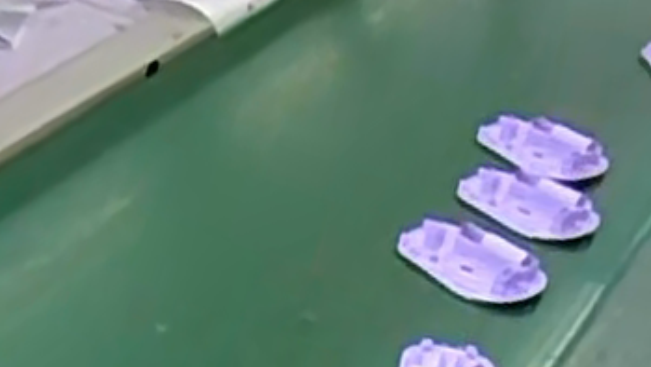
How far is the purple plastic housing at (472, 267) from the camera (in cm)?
85.5
